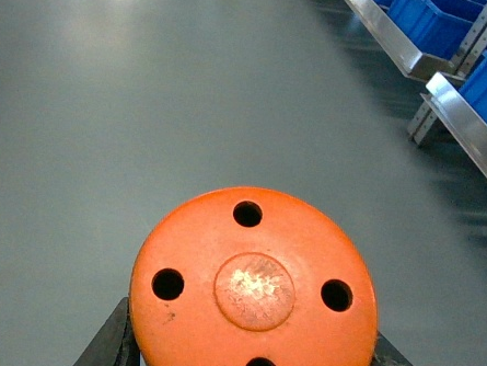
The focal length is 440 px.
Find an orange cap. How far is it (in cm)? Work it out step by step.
Pixel: (252, 308)
Edge pixels: (130, 309), (375, 309)
Span in pixels = 375 - 130 = 245 px
True span: about 4.1 cm
Distance from the camera = focal length * true span / span in pixels = 440 * 4.1 / 245 = 7.4 cm
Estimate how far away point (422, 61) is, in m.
1.722
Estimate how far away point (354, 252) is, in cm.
7.8
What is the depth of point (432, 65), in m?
1.733
